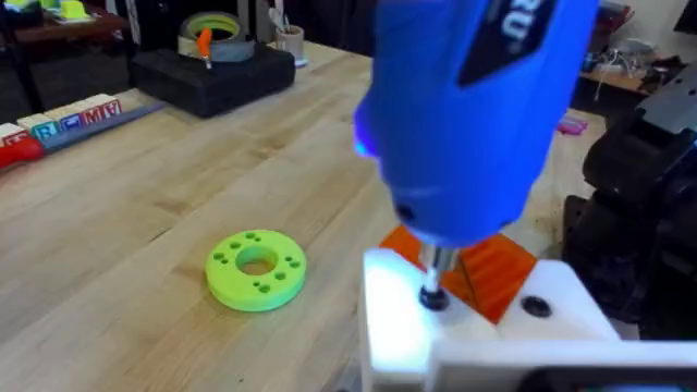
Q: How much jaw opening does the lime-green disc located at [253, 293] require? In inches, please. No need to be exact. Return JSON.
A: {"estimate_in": 3}
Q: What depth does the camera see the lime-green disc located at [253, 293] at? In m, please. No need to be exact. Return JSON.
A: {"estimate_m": 0.33}
